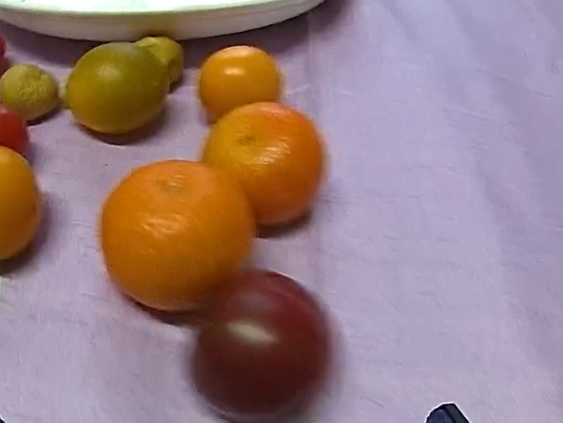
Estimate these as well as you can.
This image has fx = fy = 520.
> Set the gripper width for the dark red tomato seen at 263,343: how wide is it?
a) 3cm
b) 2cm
a) 3cm
